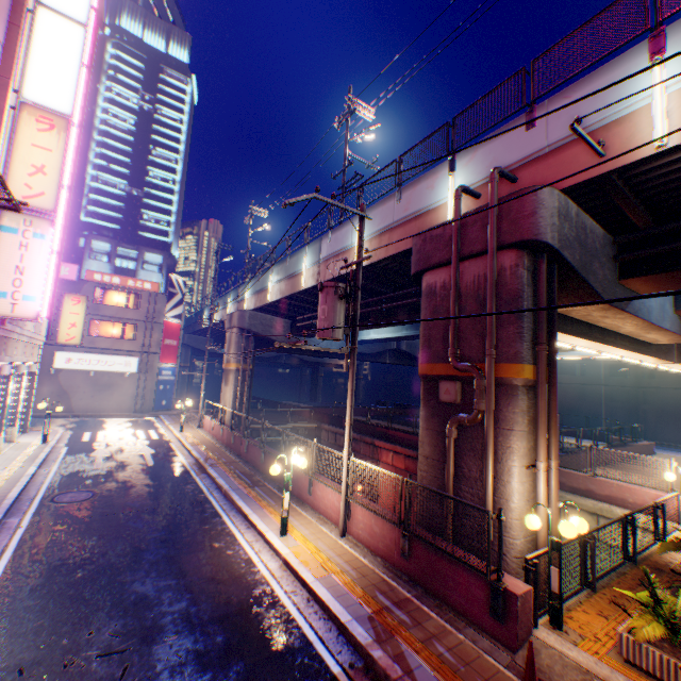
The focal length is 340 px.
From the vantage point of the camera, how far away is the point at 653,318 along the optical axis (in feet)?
37.8

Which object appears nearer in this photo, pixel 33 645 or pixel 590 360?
pixel 33 645

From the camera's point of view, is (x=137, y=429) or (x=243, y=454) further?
(x=137, y=429)

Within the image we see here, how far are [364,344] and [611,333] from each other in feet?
68.7

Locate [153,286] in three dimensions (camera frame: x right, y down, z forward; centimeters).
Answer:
(-1834, -528, 3344)

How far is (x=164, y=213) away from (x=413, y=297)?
5897 cm

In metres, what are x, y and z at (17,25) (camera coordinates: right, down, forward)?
(-9.71, -9.49, 10.24)

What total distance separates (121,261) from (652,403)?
7598 cm

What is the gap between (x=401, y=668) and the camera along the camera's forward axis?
5391 mm

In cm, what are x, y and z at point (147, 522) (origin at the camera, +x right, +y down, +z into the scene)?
(-582, 550, 1026)

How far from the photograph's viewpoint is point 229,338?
1100 inches

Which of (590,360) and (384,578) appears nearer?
(384,578)

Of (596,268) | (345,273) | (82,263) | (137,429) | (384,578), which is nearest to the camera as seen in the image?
(384,578)

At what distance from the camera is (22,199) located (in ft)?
35.2

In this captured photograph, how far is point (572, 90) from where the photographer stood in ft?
26.7

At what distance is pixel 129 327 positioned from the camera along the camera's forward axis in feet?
107

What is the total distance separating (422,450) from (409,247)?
702 centimetres

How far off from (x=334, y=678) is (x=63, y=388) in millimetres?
33772

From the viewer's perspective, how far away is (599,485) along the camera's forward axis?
13.8m

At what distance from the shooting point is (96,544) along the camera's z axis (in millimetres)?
8867

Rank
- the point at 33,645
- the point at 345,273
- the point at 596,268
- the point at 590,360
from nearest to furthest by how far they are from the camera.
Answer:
1. the point at 33,645
2. the point at 596,268
3. the point at 345,273
4. the point at 590,360

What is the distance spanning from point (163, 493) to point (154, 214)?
59740 mm

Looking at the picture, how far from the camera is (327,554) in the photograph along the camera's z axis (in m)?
8.69
